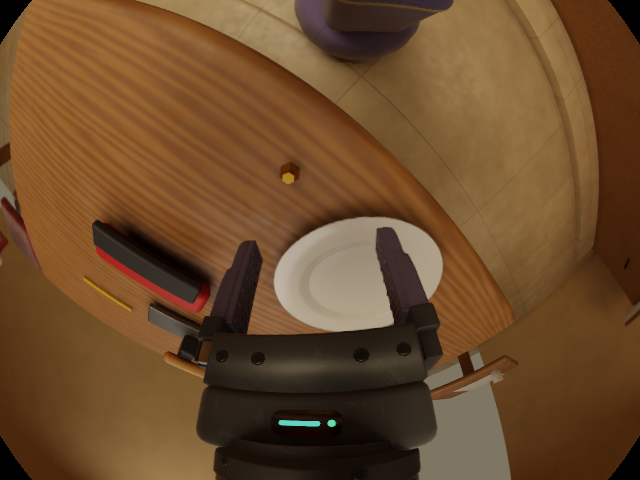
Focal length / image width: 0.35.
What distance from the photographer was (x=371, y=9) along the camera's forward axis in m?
0.287

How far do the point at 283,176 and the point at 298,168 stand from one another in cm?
1.8

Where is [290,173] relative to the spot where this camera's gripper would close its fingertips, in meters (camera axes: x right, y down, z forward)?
(-0.025, -0.063, 0.069)

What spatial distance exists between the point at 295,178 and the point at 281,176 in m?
0.014

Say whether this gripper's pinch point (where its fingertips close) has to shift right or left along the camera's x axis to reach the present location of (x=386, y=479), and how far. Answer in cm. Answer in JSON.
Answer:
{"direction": "right", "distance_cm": 1.6}

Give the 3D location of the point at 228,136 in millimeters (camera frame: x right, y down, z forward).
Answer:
(-87, -99, 188)

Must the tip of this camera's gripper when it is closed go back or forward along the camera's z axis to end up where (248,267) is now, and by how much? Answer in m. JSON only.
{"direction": "back", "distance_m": 0.018}

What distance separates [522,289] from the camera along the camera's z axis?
1.709 meters

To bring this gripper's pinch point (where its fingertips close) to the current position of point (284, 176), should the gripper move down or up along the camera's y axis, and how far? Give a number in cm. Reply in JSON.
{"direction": "up", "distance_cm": 6.1}

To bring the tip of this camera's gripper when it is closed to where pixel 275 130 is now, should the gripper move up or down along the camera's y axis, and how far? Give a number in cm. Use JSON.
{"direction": "up", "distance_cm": 10.3}

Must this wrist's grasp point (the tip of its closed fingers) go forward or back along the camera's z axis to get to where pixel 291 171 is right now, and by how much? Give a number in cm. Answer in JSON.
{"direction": "forward", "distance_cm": 7.3}

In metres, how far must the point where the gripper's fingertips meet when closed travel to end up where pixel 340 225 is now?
0.113

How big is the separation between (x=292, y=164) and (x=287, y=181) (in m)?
0.018

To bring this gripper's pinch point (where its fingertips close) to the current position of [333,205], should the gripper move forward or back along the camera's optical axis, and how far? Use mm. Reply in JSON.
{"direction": "forward", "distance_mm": 109}

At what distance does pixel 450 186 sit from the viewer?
102.8 centimetres

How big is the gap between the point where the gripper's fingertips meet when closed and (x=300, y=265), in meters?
0.151

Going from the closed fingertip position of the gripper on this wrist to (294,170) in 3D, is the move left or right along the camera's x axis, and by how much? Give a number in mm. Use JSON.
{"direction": "left", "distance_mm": 22}

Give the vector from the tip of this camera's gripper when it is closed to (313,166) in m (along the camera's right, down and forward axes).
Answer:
(-0.004, -0.074, 0.081)

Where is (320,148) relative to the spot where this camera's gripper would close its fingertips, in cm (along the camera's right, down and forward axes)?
(0.3, -8.8, 6.9)

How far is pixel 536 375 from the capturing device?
1.547m
